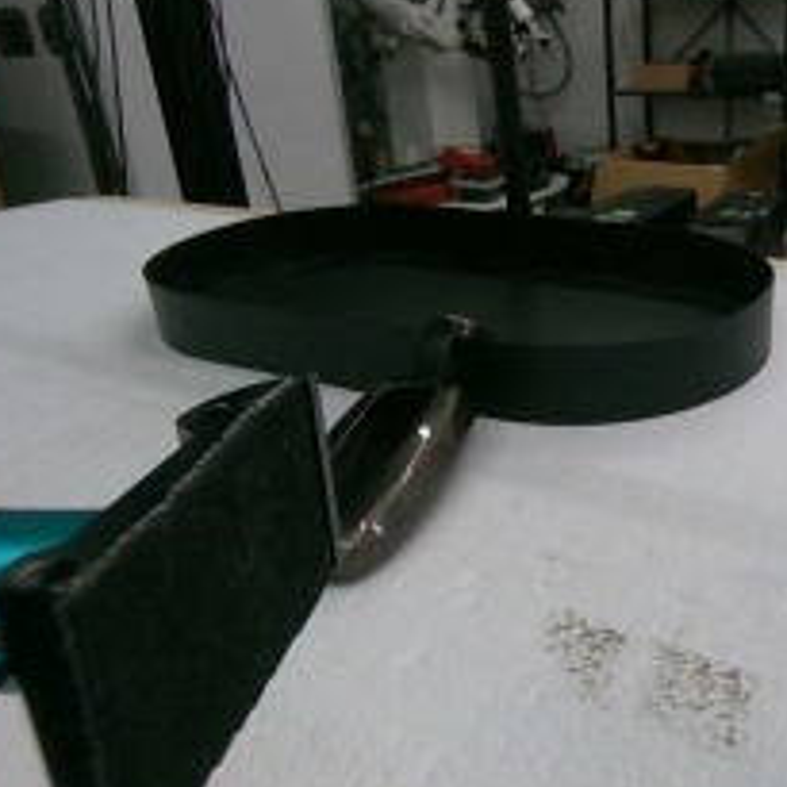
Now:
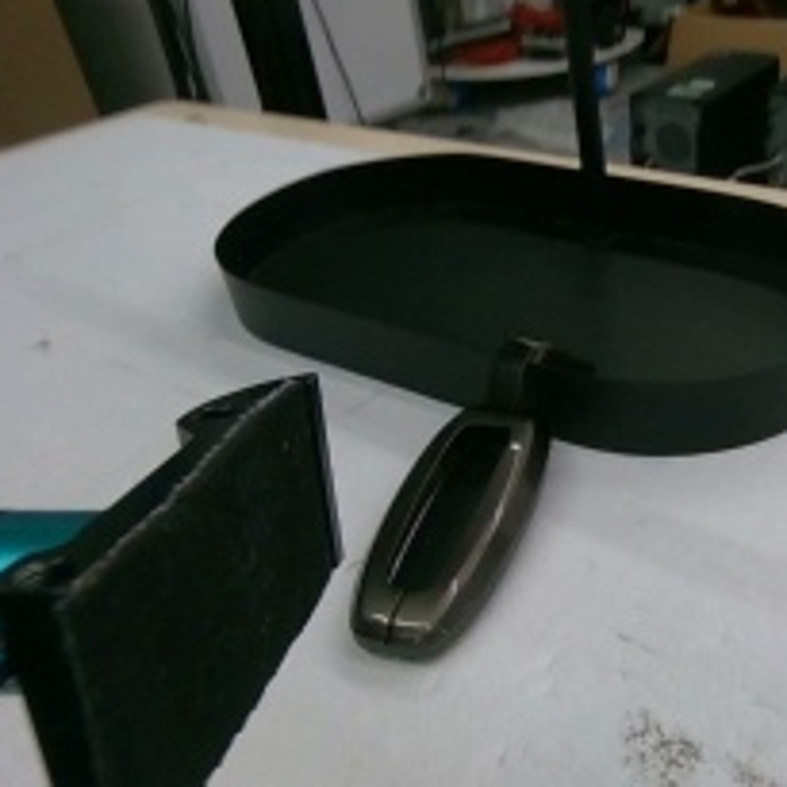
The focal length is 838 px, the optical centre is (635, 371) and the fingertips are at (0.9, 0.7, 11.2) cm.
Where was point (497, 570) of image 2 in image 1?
[420, 507]
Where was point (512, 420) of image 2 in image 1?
[438, 384]
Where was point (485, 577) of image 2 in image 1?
[408, 511]
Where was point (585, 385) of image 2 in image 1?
[511, 365]
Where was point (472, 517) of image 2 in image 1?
[392, 458]
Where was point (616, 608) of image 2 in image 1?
[540, 536]
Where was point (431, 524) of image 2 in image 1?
[355, 471]
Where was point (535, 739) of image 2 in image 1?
[458, 637]
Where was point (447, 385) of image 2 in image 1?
[374, 374]
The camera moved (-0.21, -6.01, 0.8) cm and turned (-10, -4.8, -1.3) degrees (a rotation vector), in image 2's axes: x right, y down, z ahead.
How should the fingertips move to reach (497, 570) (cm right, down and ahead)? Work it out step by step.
Same point in image 1: (420, 507)
Lens distortion: small
Corrected for the turn = (420, 507) rotated by (10, 4.8, 1.3) degrees = (494, 354)
Disparity in y = 354 − 570 = -216 px
Pixels from centre = 354 − 371 = -17 px
Depth = (focal length × move down − pixels from centre × move ahead) ÷ disparity = (838 × (-6.01) − (-17) × 0.8) ÷ (-216) = (-5036.38 − (-13.6)) ÷ (-216) = -5022.78 ÷ (-216) = 23.3 cm
Right of the camera = (x − centre x) × depth ÷ focal length = (497 − 635) × 23.3 ÷ 838 = -3.8 cm
Down from the camera = (y − centre y) × depth ÷ focal length = (570 − 371) × 23.3 ÷ 838 = 5.5 cm
From the fingertips = (right, down, depth) − fingertips = (-3.8, 5.5, 23.3) − (0.9, 0.7, 11.2) = (-4.7, 4.8, 12.1) cm
Would closing now pinch that exact spot? no
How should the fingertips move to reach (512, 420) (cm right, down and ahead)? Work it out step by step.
Same point in image 1: (438, 384)
Lens distortion: small
Corrected for the turn = (438, 384) rotated by (10, 4.8, 1.3) degrees = (510, 234)
Disparity in y = 234 − 420 = -186 px
Pixels from centre = 234 − 371 = -137 px
Depth = (focal length × move down − pixels from centre × move ahead) ÷ disparity = (838 × (-6.01) − (-137) × 0.8) ÷ (-186) = (-5036.38 − (-109.6)) ÷ (-186) = -4926.78 ÷ (-186) = 26.5 cm
Right of the camera = (x − centre x) × depth ÷ focal length = (512 − 635) × 26.5 ÷ 838 = -3.9 cm
Down from the camera = (y − centre y) × depth ÷ focal length = (420 − 371) × 26.5 ÷ 838 = 1.5 cm
From the fingertips = (right, down, depth) − fingertips = (-3.9, 1.5, 26.5) − (0.9, 0.7, 11.2) = (-4.8, 0.8, 15.3) cm
Would closing now pinch that exact spot? no
